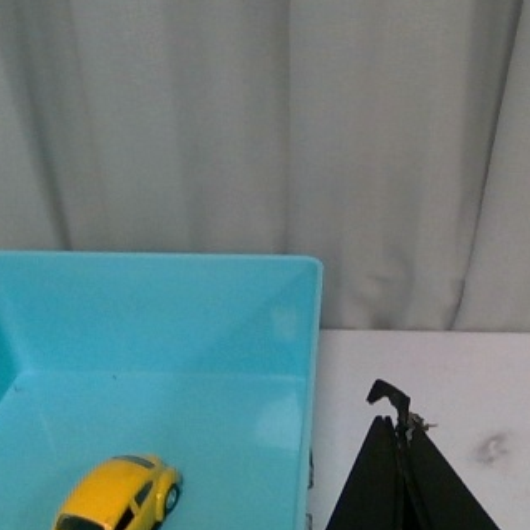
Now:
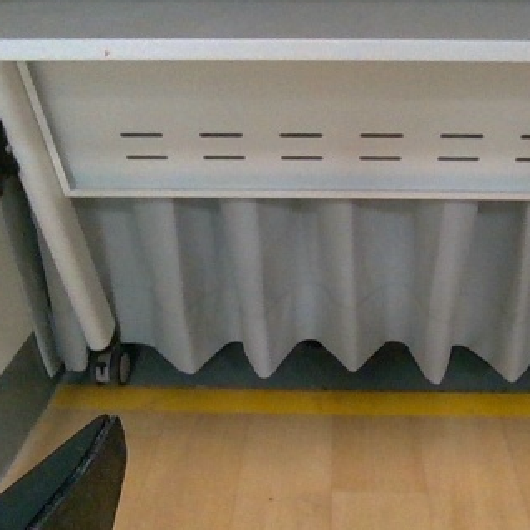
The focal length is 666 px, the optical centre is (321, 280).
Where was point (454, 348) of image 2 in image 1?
hidden
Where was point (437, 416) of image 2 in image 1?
hidden
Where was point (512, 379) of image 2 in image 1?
out of view
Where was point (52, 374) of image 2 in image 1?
hidden
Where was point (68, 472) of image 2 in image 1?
on the gripper
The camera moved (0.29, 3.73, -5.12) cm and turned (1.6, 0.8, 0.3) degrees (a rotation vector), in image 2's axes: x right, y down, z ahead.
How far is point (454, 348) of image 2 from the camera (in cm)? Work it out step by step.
In image 1: hidden, so can't triangulate
Estimated depth ~ 100.6 cm
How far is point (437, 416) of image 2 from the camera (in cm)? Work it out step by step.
In image 1: hidden, so can't triangulate
Estimated depth ~ 91.9 cm
